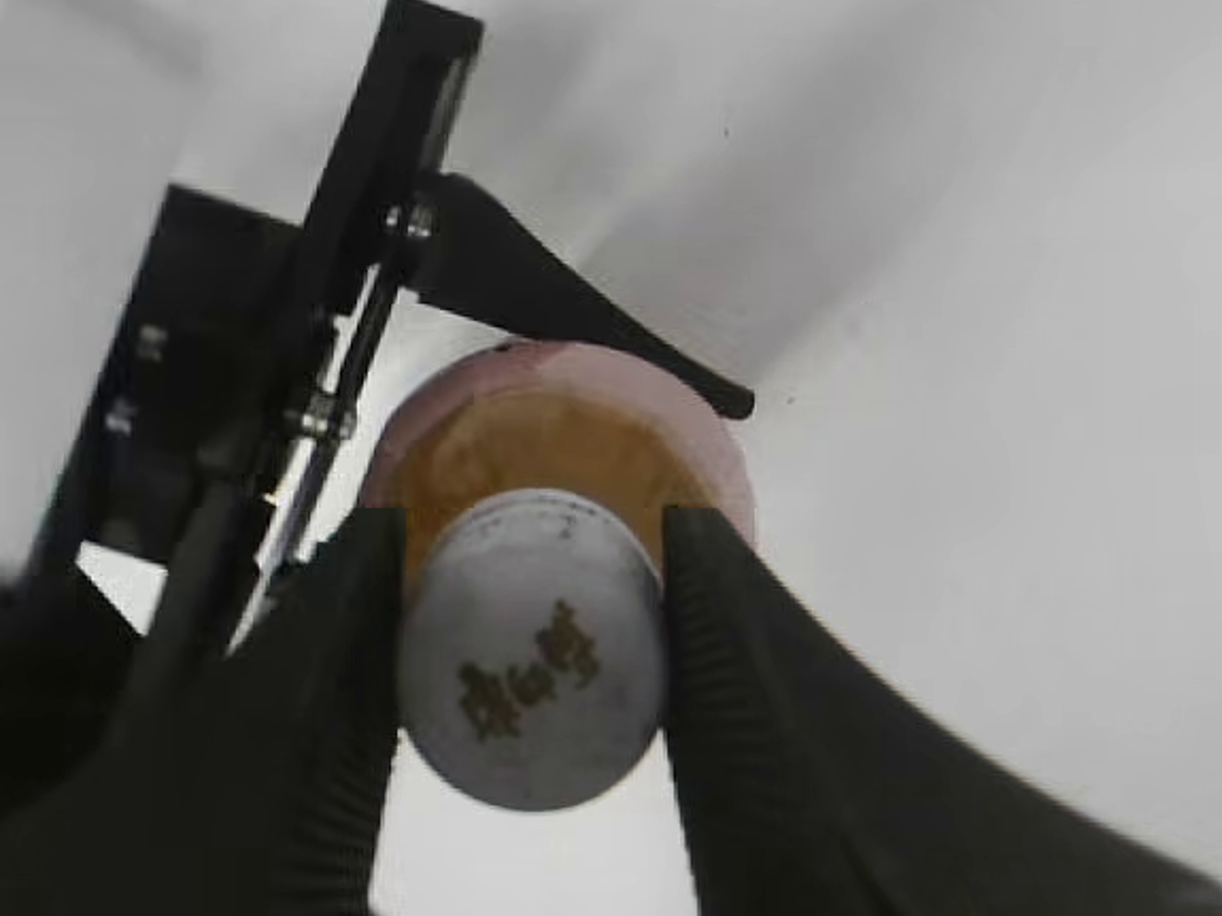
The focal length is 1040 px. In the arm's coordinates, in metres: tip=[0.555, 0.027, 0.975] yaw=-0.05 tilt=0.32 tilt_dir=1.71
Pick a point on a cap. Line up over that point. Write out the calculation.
Cap: pixel (532, 649)
Going straight down, the gripper lands at: (536, 586)
Offset right in the image ≈ 0.000 m
Offset up in the image ≈ 0.001 m
Image right, in the arm's axes = (cos(yaw), sin(yaw)) = (cos(-0.05), sin(-0.05)) = (0.999, -0.050)
Image up, in the arm's axes = (-sin(yaw), cos(yaw)) = (0.050, 0.999)
Move = offset right · image right + offset up · image up = 0.000 · (0.999, -0.050) + 0.001 · (0.050, 0.999) = (0.000, 0.001) m
Goal = tip + move = (0.555, 0.027) + (0.000, 0.001) = (0.555, 0.028) m
Length of the move = √(0.000² + 0.001²) = 0.001 m
Lined up to begin with (within 0.02 m)? 0.001 < 0.02, so yes
